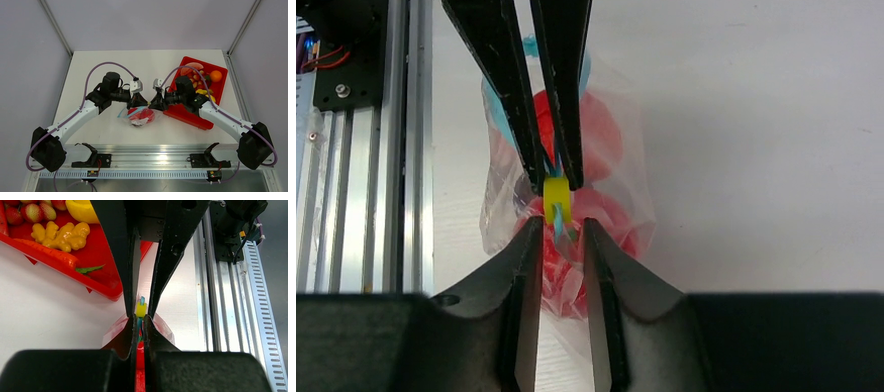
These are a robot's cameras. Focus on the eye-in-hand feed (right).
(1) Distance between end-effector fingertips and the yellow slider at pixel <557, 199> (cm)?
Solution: 2.4 centimetres
